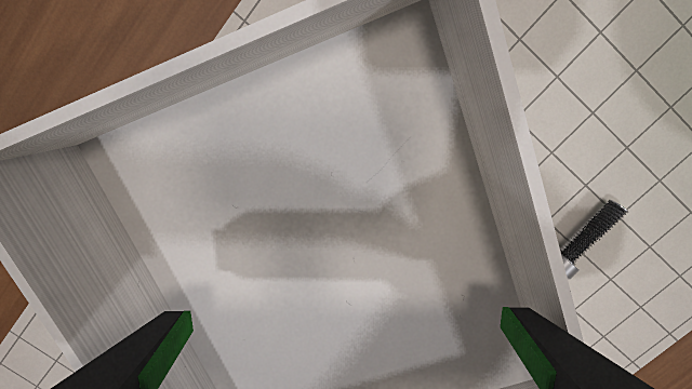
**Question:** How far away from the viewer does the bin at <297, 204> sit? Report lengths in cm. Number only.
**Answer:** 15.2

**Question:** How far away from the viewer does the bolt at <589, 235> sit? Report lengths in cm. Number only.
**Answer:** 14.6

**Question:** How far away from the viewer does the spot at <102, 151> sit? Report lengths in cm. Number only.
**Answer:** 14.8

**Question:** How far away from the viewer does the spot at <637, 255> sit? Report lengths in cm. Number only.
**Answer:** 15.6

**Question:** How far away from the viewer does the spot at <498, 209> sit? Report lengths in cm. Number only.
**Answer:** 13.8

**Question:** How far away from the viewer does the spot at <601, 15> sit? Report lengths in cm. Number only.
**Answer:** 13.2

